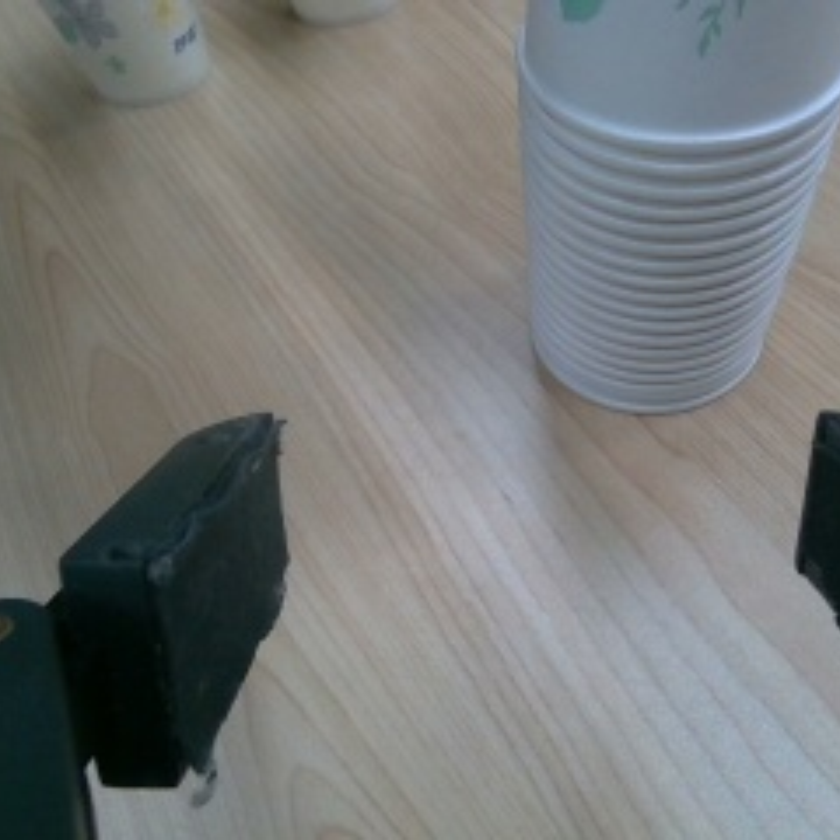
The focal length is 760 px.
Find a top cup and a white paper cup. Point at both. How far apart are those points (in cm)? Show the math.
Top cup: at (712, 68), depth: about 13.6 cm
White paper cup: at (134, 40), depth: about 30.9 cm
Gap in the image plane: about 20.5 cm
Depth gap = 30.9 - 13.6 = 17.3 cm
Total distance = sqrt(gap in the image plane^2 + depth gap^2) = sqrt(20.5^2 + 17.3^2) = 26.8 cm
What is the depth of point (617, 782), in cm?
17.2
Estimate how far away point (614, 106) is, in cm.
14.5
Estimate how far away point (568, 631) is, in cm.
19.2
